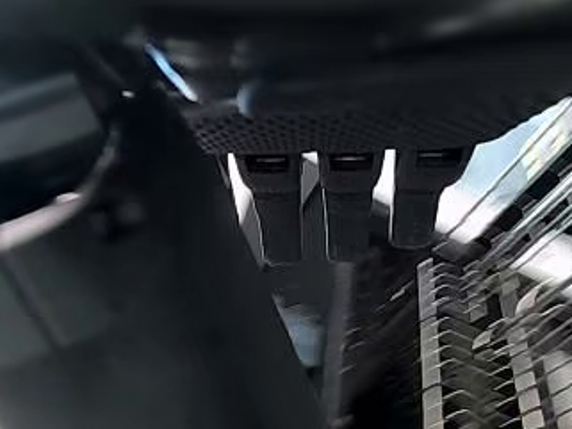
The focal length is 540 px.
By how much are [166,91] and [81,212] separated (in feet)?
0.055

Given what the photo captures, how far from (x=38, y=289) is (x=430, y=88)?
4.4 cm

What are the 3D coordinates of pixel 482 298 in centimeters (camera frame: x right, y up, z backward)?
(21.3, -9.1, -56.2)

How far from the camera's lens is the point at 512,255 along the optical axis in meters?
0.576

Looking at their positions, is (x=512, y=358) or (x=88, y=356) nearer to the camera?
(x=88, y=356)

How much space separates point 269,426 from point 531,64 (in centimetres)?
4.8

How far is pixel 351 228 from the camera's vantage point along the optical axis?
6.21 inches

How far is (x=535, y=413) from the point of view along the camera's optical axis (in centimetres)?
45.6

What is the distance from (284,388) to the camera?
0.063 m

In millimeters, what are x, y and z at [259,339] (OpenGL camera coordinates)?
(-3, -15, -60)

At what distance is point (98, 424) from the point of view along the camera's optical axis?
0.052 metres

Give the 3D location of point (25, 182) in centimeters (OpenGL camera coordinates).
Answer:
(-2.4, 0.3, -5.2)

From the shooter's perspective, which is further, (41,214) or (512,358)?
(512,358)

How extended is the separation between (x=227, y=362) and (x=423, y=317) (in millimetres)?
505

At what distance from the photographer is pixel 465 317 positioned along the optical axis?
53.6cm

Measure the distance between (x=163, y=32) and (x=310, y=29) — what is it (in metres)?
0.013

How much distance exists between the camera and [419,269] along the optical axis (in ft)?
1.940

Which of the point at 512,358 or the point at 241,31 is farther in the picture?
the point at 512,358

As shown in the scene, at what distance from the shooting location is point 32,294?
47 mm

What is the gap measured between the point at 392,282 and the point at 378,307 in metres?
0.045

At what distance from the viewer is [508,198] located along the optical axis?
57.6cm
